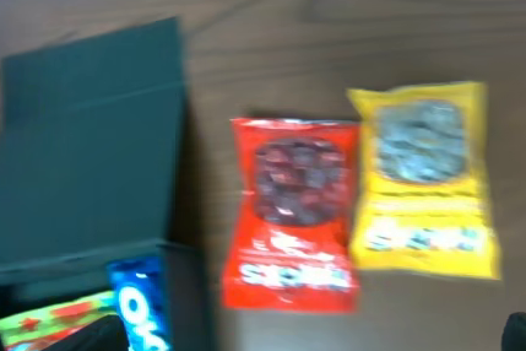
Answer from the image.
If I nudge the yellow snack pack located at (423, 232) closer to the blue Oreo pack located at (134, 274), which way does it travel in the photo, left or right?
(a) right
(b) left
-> (b) left
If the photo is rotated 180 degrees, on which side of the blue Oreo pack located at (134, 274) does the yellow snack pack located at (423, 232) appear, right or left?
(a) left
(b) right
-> (a) left
